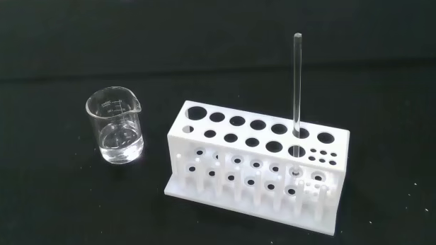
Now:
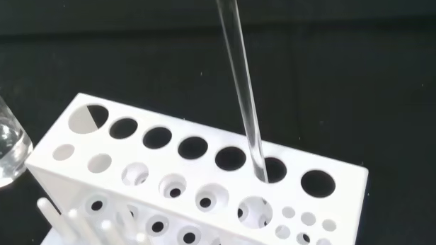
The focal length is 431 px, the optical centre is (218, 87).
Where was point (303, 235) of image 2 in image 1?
[322, 159]
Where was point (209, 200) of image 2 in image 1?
[258, 163]
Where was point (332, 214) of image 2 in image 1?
[334, 150]
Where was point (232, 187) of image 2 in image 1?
[283, 141]
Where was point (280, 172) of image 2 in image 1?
[305, 134]
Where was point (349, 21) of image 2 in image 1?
[327, 63]
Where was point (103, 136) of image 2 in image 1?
[207, 121]
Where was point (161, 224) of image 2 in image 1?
[232, 176]
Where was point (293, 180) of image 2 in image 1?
[313, 136]
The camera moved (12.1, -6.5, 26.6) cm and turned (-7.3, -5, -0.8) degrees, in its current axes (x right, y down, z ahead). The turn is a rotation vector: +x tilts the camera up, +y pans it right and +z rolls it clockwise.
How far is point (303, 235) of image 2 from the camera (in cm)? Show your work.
Match in image 1: (322, 159)
Lens distortion: small
With the camera's turn undone = (322, 159) rotated by (7.3, 5, 0.8) degrees = (360, 106)
Shift in y = 106 − 235 = -129 px
Pixels from centre = 106 − 87 = 19 px
Depth = (focal length × move down − pixels from centre × move ahead) / shift = (431 × (-6.5) − 19 × 26.6) / (-129) = (-2801.5 − 505.4) / (-129) = -3306.9 / (-129) = 25.6 cm
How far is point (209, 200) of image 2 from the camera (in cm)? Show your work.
Match in image 1: (258, 163)
Lens distortion: small
With the camera's turn undone = (258, 163) rotated by (7.3, 5, 0.8) degrees = (295, 109)
Shift in y = 109 − 200 = -91 px
Pixels from centre = 109 − 87 = 22 px
Depth = (focal length × move down − pixels from centre × move ahead) / shift = (431 × (-6.5) − 22 × 26.6) / (-91) = (-2801.5 − 585.2) / (-91) = -3386.7 / (-91) = 37.2 cm
